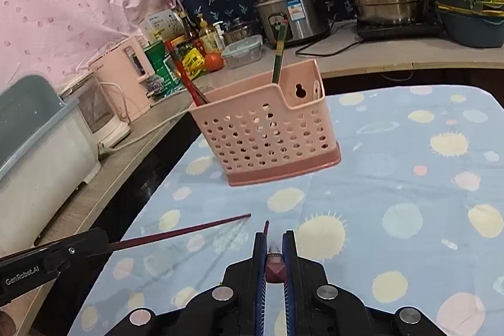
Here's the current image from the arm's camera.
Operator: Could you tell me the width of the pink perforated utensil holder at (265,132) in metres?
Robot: Somewhere near 0.178 m.
